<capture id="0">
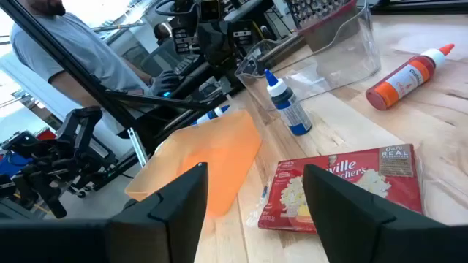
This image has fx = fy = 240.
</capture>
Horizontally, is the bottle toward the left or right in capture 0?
Right.
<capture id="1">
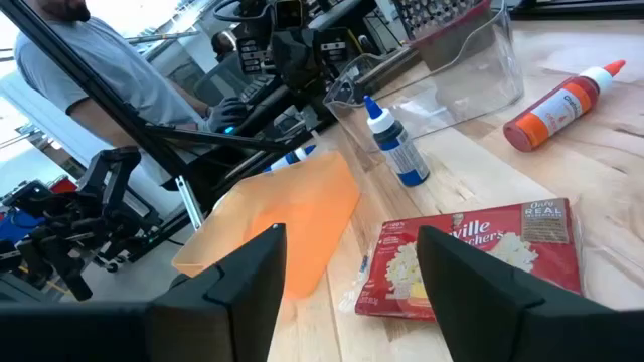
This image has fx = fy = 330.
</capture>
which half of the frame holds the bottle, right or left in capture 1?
Right.
